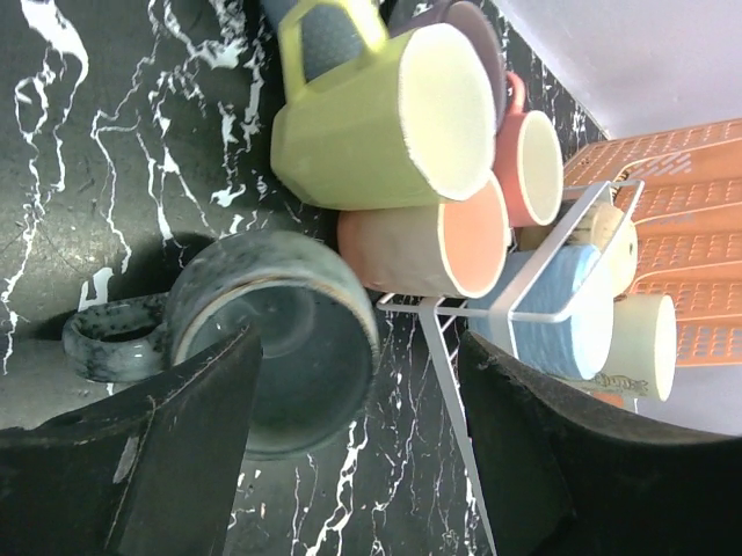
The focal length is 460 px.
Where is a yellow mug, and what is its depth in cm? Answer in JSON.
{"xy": [390, 130], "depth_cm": 19.3}
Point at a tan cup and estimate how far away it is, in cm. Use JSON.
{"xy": [470, 254], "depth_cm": 32.2}
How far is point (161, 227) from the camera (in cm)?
22.7
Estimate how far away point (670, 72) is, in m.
0.66
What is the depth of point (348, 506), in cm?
33.1
